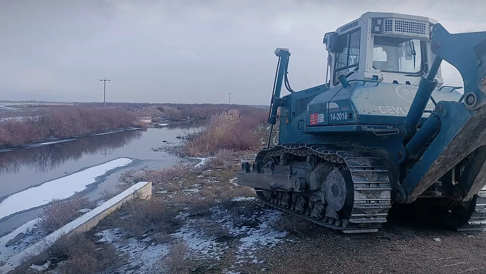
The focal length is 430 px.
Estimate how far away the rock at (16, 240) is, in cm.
774.2
